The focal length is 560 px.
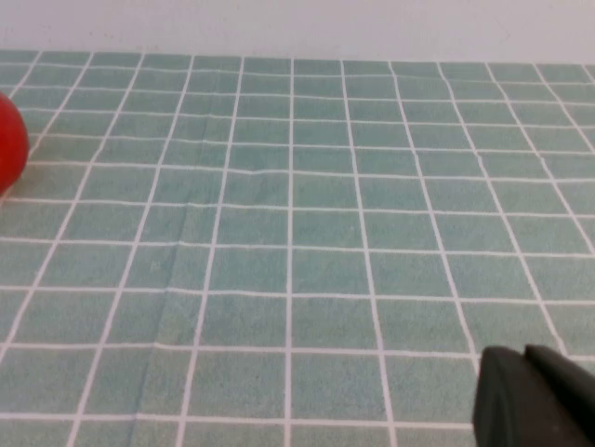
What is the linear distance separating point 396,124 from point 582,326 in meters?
0.208

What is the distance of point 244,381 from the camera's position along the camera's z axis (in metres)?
0.271

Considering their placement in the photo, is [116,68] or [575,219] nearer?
[575,219]

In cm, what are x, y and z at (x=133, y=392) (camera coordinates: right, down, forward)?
(-7.3, 7.6, 26.5)

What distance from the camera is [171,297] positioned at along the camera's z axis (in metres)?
0.307

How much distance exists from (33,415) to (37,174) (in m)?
0.183

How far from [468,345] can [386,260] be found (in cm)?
6.9

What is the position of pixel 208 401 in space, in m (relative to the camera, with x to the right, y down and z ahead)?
(-0.038, 0.080, 0.262)

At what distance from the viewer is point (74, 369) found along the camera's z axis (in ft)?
0.893

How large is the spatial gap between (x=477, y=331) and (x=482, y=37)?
32.4 centimetres

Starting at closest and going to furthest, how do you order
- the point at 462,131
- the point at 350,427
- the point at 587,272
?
the point at 350,427 < the point at 587,272 < the point at 462,131

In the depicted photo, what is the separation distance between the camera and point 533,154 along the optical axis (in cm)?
42.3

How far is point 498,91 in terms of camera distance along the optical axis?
1.609 ft

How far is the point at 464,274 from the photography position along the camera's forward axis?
0.330 meters

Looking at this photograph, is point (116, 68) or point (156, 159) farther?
point (116, 68)

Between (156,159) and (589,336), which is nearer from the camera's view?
(589,336)

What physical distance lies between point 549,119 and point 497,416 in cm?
42.2

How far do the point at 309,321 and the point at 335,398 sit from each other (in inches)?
1.80

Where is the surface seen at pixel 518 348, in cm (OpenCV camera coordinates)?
(11.8, 6.1, 29.2)

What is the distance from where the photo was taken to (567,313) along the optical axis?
0.311 meters

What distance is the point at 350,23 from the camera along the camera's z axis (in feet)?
1.651

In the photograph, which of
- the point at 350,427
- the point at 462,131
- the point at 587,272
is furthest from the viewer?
the point at 462,131

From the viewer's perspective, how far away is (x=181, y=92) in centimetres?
46.7
